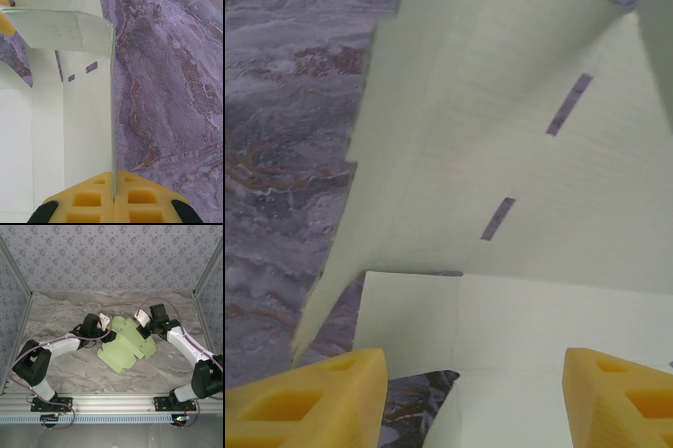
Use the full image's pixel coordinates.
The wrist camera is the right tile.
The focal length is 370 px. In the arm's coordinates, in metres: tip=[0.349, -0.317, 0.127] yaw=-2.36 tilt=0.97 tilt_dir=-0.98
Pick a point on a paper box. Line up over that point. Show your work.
Paper box: pixel (541, 191)
Where the gripper would land: (416, 400)
Offset right in the image ≈ 0.025 m
Offset up in the image ≈ 0.060 m
Image right, in the arm's axes = (cos(yaw), sin(yaw)) = (cos(-2.36), sin(-2.36)) = (-0.710, -0.704)
Image up, in the arm's axes = (-sin(yaw), cos(yaw)) = (0.704, -0.710)
Move = offset right * image right + offset up * image up = 0.025 * (-0.710, -0.704) + 0.060 * (0.704, -0.710) = (0.024, -0.060) m
Goal = tip + move = (0.349, -0.317) + (0.024, -0.060) = (0.373, -0.377) m
Distance to move = sqrt(0.024^2 + (-0.060)^2) = 0.065 m
Lined up already (within 0.02 m)? 0.065 >= 0.02, so no
